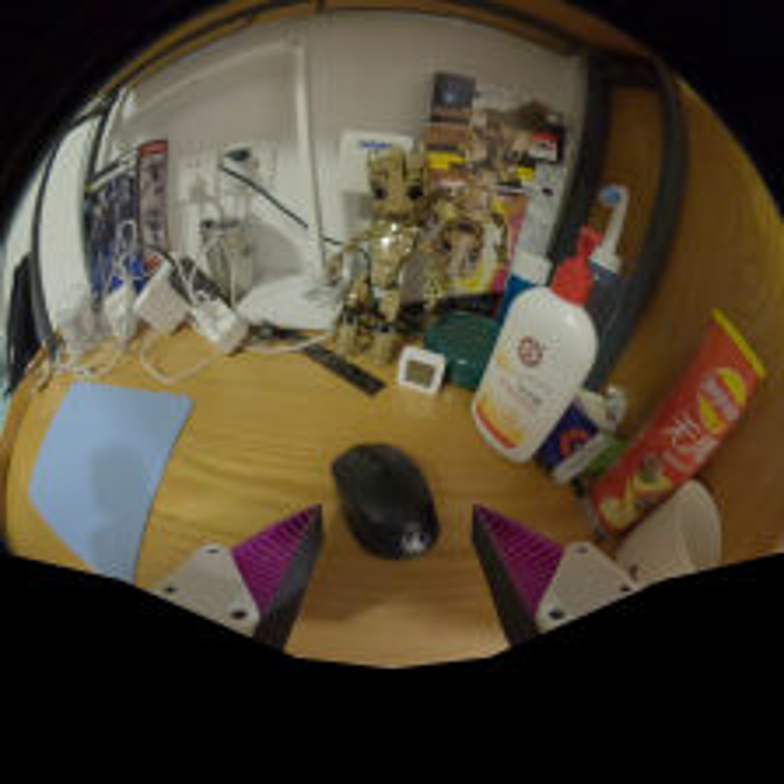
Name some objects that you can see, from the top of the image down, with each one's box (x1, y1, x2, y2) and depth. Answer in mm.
white power adapter: [220, 144, 259, 196], 299 mm
gold robot figurine: [326, 147, 444, 364], 258 mm
white power adapter: [186, 172, 210, 203], 312 mm
electric toothbrush: [584, 186, 630, 340], 249 mm
white lotion pump bottle: [472, 228, 602, 462], 195 mm
white power adapter: [133, 262, 189, 336], 302 mm
white power adapter: [192, 298, 248, 354], 305 mm
green round container: [424, 312, 500, 392], 339 mm
black ruler: [287, 332, 385, 396], 326 mm
small white digital thermometer: [396, 346, 444, 396], 304 mm
black computer mouse: [332, 444, 438, 560], 187 mm

